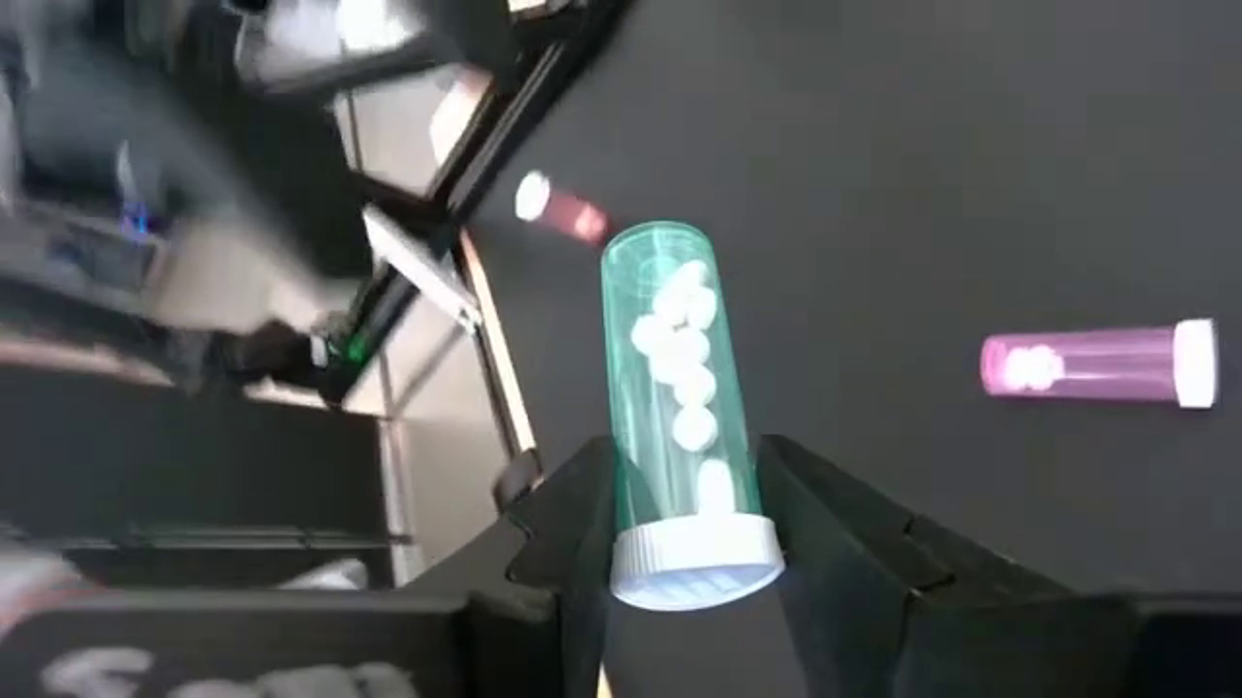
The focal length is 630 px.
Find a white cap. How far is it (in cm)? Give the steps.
Pixel: (1196, 330)
Edges: (1192, 321), (1198, 408)
Span in the image = √((1198 − 1192)² + (408 − 321)²) = 87 px
Real span ≈ 2.7 cm
Depth = focal length × real span / span in the image = 630 × 2.7 / 87 = 19.6 cm
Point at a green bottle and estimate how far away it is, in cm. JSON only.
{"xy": [695, 551], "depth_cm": 8.8}
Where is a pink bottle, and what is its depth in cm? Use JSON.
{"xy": [1149, 365], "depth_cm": 19.9}
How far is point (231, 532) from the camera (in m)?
1.874
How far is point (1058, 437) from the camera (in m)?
0.227
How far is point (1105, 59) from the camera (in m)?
0.238
